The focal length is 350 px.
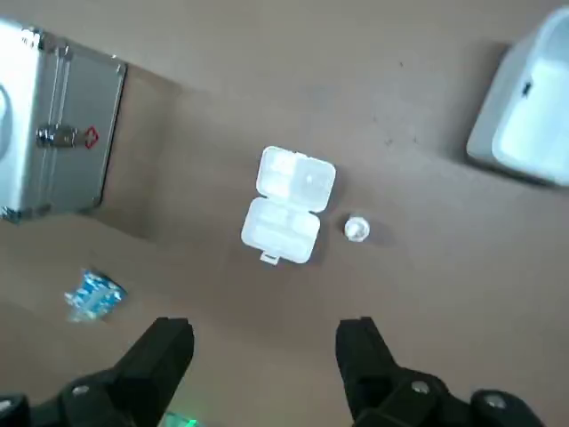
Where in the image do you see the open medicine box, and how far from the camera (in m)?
(286, 205), 0.513 m

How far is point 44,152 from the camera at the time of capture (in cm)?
45.1

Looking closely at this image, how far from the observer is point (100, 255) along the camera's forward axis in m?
0.622

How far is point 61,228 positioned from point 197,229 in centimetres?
27.5

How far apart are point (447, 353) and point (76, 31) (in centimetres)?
77.2

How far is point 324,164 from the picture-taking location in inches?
18.79

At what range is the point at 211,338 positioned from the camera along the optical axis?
60.0 cm

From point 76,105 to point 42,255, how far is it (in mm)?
341

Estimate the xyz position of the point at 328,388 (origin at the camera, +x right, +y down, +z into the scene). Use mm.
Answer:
(68, 284, 568)

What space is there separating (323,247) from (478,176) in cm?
23.7

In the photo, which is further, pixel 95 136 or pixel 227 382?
pixel 227 382

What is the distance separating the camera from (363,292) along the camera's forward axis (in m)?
0.525

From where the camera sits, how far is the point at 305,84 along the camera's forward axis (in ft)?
1.605

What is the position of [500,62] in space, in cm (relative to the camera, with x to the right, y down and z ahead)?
(26.9, -19.6, 43.1)

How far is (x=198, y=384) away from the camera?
62.5 cm

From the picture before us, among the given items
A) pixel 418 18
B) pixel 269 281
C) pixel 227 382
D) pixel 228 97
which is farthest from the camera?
pixel 227 382

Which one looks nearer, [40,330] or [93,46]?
[93,46]

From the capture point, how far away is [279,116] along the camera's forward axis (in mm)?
506

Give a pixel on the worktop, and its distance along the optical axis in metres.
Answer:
(374, 79), 0.468 metres
